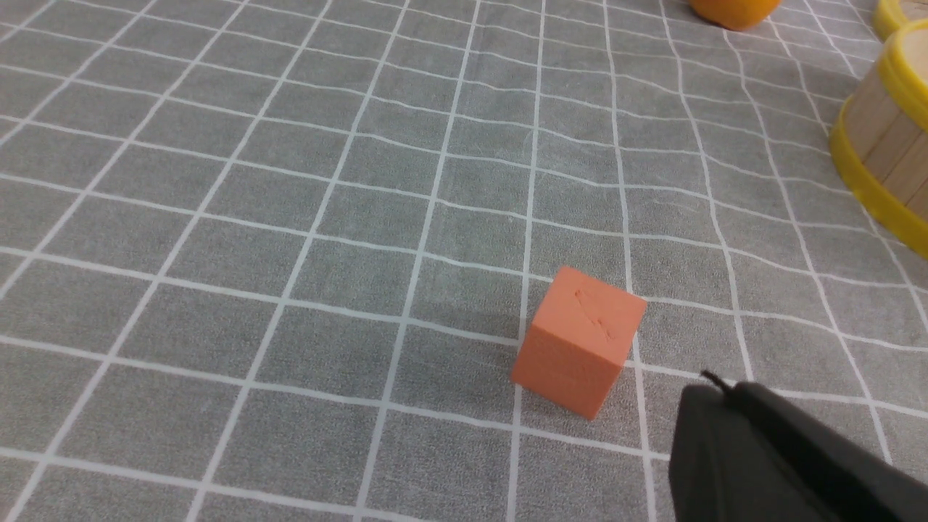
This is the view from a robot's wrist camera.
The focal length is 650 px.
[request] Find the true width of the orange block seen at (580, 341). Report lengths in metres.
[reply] Maybe 0.033 m.
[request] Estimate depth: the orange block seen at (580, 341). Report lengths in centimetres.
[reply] Somewhere near 21.6 cm.
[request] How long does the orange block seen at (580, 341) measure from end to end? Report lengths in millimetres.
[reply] Probably 46 mm.
